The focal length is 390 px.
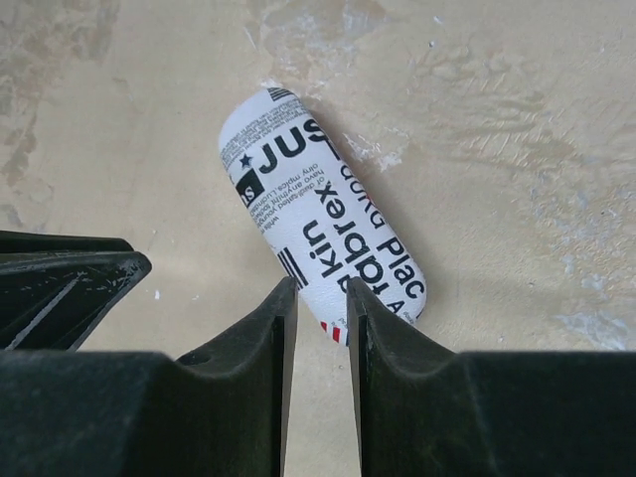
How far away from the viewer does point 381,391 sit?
0.067 meters

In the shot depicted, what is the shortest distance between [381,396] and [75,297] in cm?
16.4

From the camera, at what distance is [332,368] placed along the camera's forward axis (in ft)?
0.785

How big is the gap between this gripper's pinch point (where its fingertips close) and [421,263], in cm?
8.8

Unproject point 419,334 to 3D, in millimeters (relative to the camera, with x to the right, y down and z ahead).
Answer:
(22, 21, 91)

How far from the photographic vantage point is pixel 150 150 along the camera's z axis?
298mm

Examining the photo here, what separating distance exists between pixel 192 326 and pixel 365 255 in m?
0.155

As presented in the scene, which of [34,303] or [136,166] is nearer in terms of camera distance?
[34,303]

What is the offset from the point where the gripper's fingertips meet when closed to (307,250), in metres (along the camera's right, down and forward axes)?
(-0.008, -0.012, 0.053)

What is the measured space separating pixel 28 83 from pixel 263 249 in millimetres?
296

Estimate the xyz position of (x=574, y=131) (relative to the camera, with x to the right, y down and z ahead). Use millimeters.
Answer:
(122, -55, 189)

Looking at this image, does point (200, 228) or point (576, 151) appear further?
point (200, 228)

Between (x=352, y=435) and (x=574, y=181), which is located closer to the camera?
(x=574, y=181)

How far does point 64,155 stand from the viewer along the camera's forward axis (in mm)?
337

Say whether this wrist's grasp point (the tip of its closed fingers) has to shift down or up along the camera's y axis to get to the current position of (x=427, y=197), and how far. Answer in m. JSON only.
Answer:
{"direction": "up", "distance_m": 0.042}

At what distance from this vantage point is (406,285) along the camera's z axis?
192 millimetres

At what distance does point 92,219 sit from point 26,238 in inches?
6.08

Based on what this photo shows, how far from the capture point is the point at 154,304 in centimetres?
29.7

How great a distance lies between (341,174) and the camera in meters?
0.204

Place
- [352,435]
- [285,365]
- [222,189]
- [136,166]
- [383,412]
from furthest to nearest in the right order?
[136,166]
[222,189]
[352,435]
[285,365]
[383,412]

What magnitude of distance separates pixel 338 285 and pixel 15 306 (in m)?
0.138

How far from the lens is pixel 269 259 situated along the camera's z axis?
0.841 feet

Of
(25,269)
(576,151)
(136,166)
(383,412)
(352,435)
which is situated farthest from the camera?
(136,166)

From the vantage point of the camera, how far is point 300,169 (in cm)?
20.8

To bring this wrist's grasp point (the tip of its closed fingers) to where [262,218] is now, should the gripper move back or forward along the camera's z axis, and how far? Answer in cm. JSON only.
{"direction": "forward", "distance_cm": 6.4}

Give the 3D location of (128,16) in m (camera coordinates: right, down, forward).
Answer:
(-0.156, -0.181, 0.307)

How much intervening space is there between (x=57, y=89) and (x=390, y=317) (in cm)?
38.1
